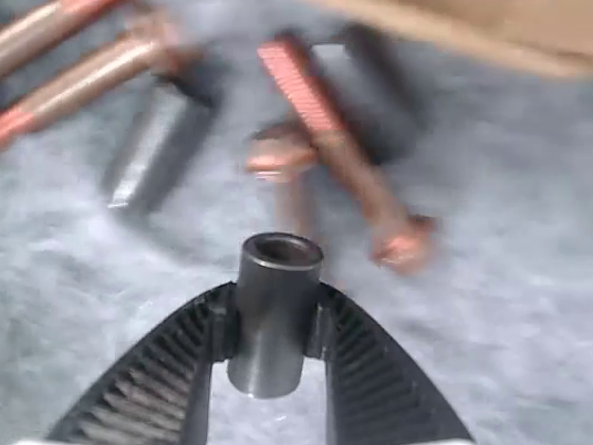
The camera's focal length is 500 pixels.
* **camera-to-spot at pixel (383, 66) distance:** 12.3 cm.
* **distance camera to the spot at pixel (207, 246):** 15.5 cm.
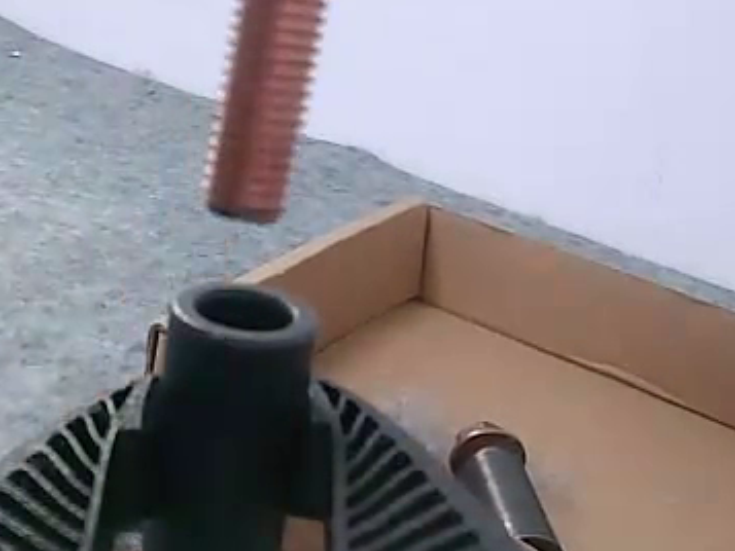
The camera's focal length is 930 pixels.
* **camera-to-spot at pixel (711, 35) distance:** 41.2 cm.
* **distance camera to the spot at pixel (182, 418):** 11.2 cm.
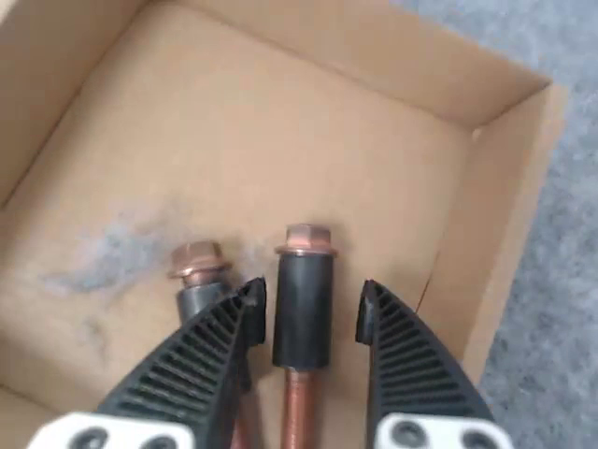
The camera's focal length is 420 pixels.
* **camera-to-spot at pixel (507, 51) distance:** 17.7 cm.
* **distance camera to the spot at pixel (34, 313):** 14.3 cm.
